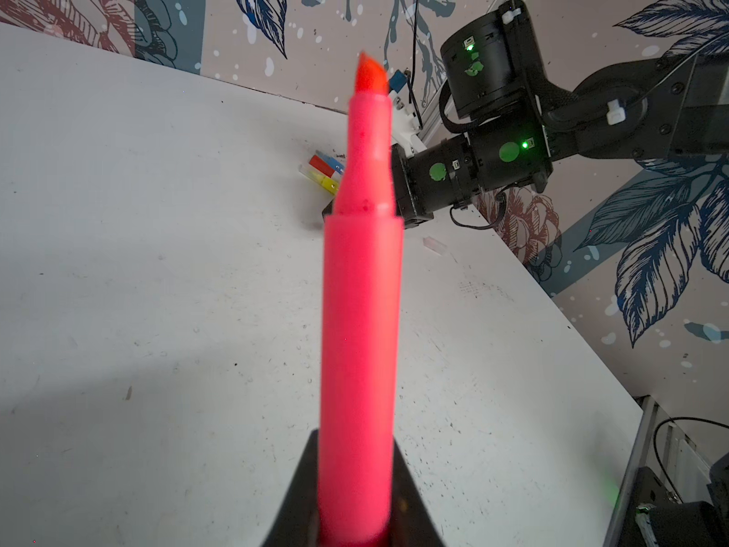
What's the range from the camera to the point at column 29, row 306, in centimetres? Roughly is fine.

19cm

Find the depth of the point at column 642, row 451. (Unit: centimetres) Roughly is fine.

47cm

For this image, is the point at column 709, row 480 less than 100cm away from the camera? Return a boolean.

true

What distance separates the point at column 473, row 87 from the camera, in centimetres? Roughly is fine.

26cm

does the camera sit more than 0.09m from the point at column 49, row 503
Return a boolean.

true

